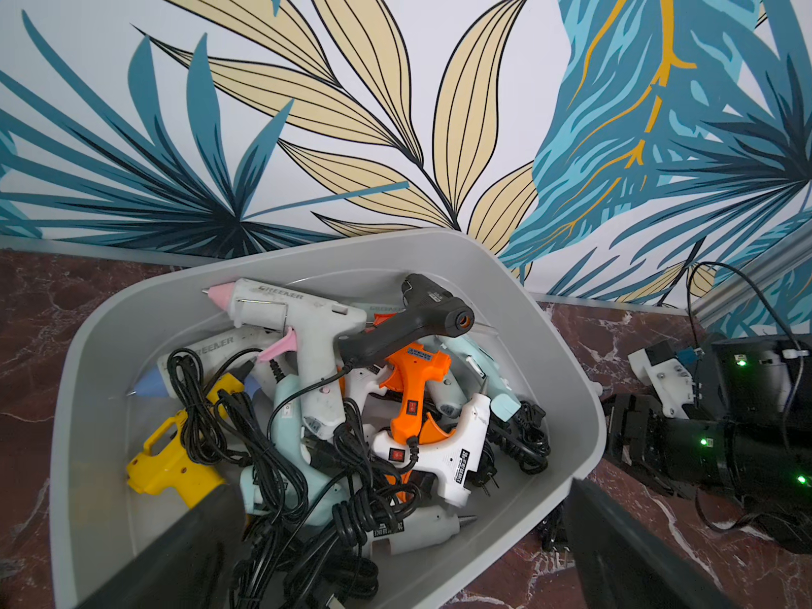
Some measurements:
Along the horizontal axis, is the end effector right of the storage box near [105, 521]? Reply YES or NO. YES
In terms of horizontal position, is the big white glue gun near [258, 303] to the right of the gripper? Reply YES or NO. NO
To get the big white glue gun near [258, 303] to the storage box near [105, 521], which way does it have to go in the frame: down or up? Down
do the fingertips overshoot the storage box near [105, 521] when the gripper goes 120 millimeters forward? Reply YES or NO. YES
